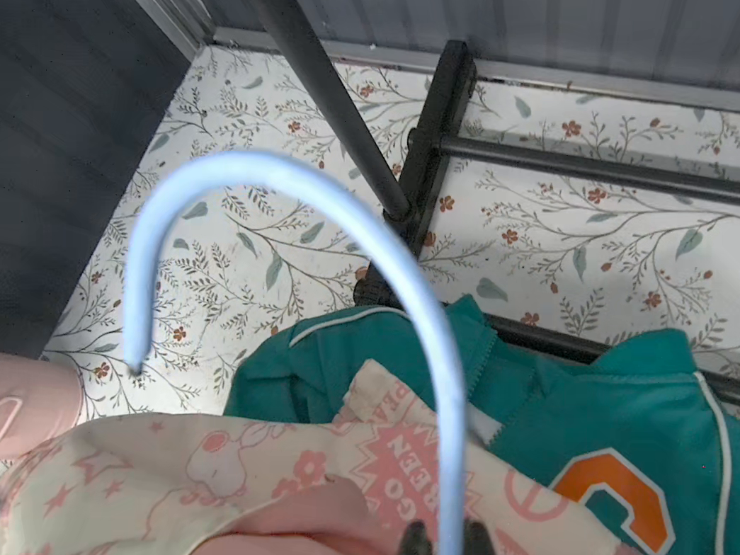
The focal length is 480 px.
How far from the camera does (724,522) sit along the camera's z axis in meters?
0.215

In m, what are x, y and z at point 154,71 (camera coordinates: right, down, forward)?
(-0.274, -0.253, 0.689)

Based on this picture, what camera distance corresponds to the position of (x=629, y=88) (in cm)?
45.1

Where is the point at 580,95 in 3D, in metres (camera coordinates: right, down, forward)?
(0.220, -0.178, 0.466)

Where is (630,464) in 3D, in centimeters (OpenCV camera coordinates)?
(14.5, 9.8, 24.4)

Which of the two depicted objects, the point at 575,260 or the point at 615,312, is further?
the point at 575,260

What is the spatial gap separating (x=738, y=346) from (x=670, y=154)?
0.178 meters

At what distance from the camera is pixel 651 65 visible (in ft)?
1.487

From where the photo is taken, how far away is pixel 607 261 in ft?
1.325

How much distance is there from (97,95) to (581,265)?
0.587 m

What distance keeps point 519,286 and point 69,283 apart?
54.5 centimetres

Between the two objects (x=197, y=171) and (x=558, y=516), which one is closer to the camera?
(x=197, y=171)

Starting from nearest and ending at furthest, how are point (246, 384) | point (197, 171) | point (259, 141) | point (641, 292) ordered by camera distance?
point (197, 171) < point (246, 384) < point (641, 292) < point (259, 141)

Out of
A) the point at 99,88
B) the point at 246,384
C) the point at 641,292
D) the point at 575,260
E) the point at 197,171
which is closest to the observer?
the point at 197,171

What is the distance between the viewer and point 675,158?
0.411 m

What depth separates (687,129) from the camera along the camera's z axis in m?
0.415

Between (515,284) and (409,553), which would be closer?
(409,553)

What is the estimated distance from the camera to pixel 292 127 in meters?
0.579

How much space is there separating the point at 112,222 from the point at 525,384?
525mm

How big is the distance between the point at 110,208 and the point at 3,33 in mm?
198

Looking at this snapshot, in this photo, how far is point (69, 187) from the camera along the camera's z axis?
63.1cm

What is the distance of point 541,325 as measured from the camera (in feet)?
1.335

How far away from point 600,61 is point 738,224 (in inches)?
8.53
